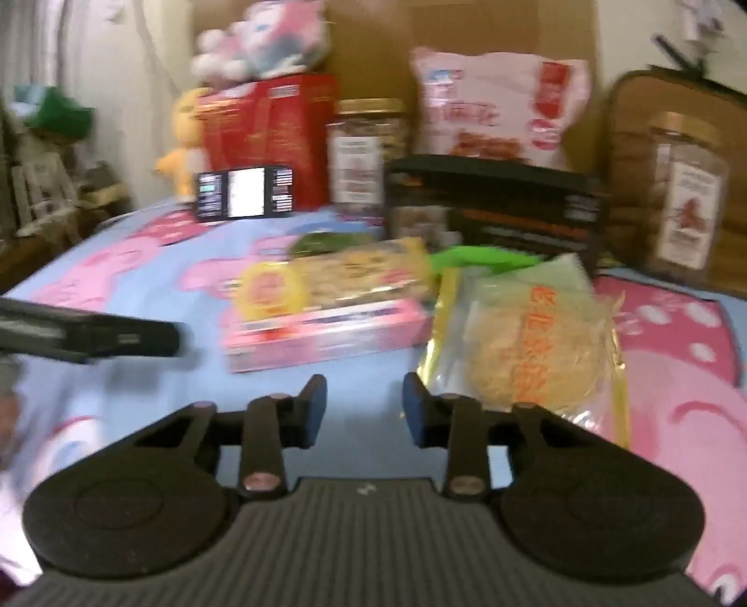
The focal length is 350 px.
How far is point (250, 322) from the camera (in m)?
0.20
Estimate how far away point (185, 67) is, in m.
0.59
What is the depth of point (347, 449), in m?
0.15
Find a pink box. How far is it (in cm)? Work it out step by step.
Pixel: (327, 329)
Edge pixels: (226, 350), (429, 318)
Span in the image = sqrt((429 - 226)**2 + (350 - 318)**2) = 206 px
Actual span ~ 12.0 cm
Distance = focal length * actual span / span in the image = 350 * 12.0 / 206 = 20.4 cm
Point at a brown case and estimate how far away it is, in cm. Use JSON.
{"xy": [629, 159], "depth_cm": 33.4}
